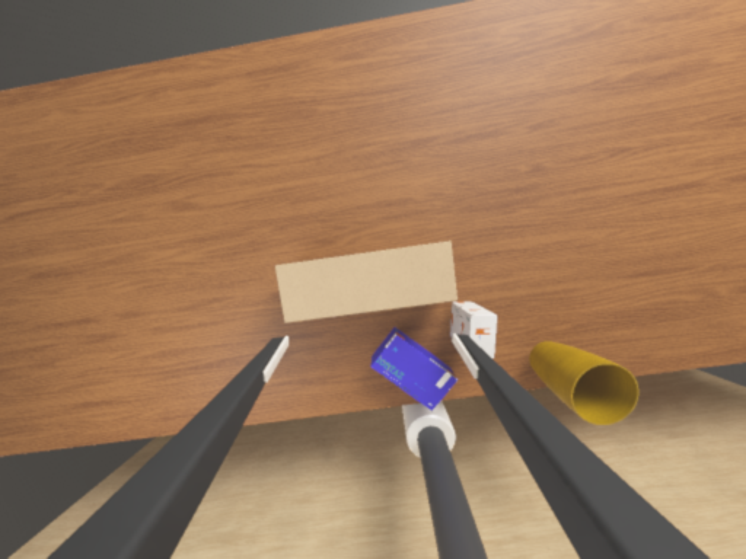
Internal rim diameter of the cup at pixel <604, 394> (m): 0.086
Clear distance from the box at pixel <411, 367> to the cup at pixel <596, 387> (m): 0.137
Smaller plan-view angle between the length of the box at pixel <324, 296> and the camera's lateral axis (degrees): 8
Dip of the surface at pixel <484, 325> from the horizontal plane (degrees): 0
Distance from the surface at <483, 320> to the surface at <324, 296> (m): 0.234
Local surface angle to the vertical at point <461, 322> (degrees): 0
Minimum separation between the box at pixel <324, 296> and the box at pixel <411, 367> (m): 0.054
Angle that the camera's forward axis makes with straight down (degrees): 6
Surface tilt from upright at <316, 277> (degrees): 90
